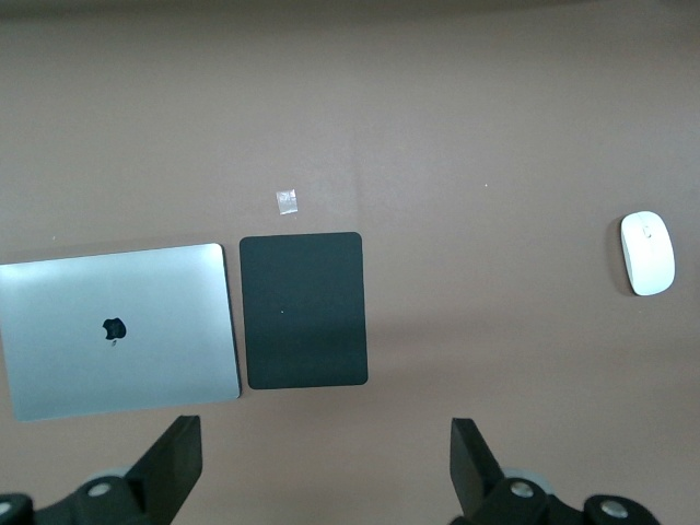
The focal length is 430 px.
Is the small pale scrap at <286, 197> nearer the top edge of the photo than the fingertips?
Yes.
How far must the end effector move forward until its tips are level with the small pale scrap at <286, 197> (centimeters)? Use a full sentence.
The forward distance from the fingertips along the gripper's axis to the small pale scrap at <286, 197> is 40.8cm.
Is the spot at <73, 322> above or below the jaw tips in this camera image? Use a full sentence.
In the camera image, the spot at <73, 322> is above the jaw tips.
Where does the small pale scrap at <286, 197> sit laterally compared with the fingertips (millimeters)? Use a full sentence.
Centering the tool tip on the small pale scrap at <286, 197> calls for a sideways translation of 79mm left.
